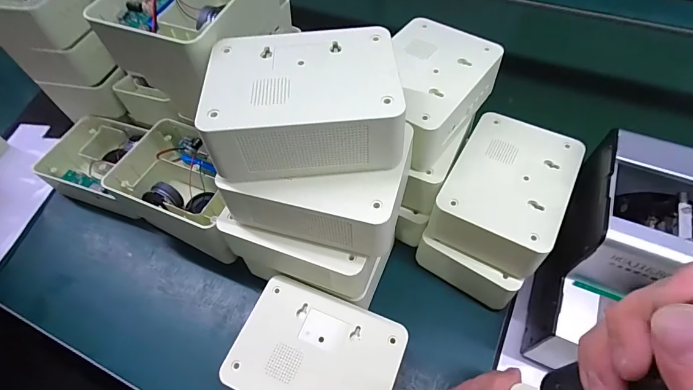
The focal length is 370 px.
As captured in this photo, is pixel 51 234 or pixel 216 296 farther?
pixel 51 234

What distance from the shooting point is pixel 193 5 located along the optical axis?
0.33m

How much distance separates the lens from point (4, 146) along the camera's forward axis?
1.728 feet

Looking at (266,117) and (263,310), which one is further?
(263,310)

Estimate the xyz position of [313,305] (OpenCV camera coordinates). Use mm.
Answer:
(-30, 101, 339)

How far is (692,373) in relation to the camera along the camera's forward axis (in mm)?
113

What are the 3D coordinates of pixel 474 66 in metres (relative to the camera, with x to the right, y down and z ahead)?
(0.120, -0.120, 0.346)

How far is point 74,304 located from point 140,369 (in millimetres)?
113

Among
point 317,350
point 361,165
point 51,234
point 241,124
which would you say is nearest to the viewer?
point 241,124

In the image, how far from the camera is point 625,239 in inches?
10.43

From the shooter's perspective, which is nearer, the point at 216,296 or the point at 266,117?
the point at 266,117

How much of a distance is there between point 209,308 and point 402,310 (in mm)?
208

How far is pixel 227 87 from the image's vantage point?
0.852ft

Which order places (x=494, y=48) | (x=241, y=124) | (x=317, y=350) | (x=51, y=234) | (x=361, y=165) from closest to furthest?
(x=241, y=124) < (x=361, y=165) < (x=317, y=350) < (x=494, y=48) < (x=51, y=234)

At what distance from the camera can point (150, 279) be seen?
421 mm

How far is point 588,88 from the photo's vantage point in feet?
1.89

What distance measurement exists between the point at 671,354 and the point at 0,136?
0.73 m

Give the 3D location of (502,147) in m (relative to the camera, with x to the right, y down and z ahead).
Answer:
(0.153, -0.046, 0.363)

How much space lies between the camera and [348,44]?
0.28 m

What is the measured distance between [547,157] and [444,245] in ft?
0.42

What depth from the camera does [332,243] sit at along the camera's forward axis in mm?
301

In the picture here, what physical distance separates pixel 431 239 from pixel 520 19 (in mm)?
580

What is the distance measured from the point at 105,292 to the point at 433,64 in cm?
42.8
